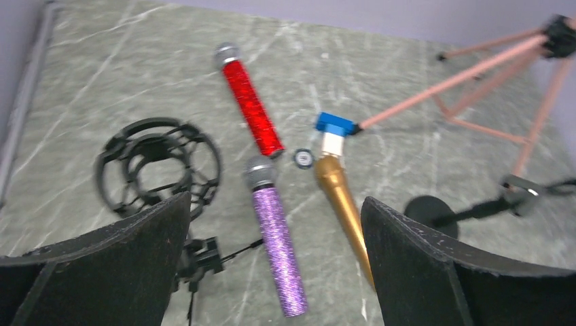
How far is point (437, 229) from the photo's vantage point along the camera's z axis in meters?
0.518

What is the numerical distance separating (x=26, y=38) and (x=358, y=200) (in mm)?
630

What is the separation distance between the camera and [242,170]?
48.9 centimetres

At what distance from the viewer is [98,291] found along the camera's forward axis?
0.077 meters

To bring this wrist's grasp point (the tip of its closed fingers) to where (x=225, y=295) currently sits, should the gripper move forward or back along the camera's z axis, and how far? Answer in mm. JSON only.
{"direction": "forward", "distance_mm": 265}

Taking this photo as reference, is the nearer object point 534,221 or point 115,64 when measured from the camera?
point 115,64

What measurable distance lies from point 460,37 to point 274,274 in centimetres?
73.5

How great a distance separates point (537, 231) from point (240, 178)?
0.610 m

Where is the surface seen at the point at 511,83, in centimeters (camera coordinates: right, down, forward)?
(58.4, -21.2, 75.4)

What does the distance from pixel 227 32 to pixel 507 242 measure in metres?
0.691

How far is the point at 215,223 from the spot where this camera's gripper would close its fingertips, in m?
0.324

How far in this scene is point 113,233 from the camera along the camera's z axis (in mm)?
90

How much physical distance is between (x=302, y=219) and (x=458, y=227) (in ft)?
1.012

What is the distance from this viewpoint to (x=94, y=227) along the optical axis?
405 millimetres

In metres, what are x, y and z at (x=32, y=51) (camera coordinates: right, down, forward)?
(-0.424, -0.189, 0.484)

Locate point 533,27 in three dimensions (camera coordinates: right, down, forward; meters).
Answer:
(0.615, -0.343, 0.724)

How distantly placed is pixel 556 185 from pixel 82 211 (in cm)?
60.2

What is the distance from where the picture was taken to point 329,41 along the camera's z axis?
64.9cm

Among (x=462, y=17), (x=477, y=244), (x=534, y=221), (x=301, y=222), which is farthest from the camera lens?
(x=462, y=17)

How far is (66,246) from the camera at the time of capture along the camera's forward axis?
79 millimetres

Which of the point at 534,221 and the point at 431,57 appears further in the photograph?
the point at 431,57

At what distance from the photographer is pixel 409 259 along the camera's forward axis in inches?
3.53

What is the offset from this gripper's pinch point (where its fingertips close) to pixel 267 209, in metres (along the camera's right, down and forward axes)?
(-0.023, 0.049, 0.288)

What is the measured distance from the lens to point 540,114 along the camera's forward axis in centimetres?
46.6

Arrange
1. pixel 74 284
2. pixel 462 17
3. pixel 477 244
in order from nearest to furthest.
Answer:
pixel 74 284 < pixel 477 244 < pixel 462 17

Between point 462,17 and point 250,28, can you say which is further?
point 462,17

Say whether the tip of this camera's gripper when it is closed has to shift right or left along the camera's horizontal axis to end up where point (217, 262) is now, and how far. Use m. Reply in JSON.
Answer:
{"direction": "left", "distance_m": 0.046}
